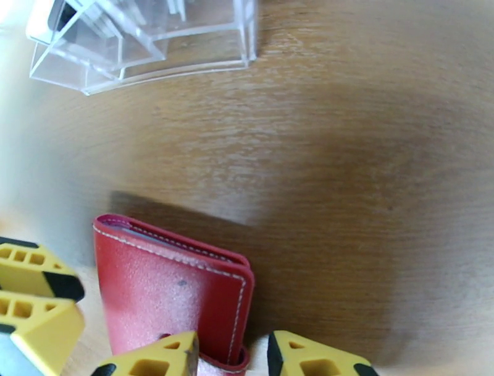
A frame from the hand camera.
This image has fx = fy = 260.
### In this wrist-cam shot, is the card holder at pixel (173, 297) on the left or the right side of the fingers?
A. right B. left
B

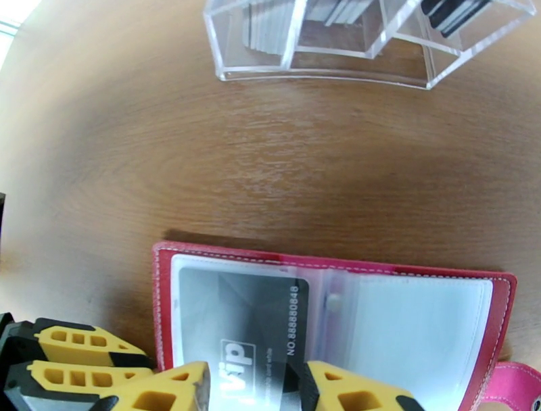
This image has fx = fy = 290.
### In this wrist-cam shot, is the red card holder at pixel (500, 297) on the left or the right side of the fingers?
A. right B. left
A

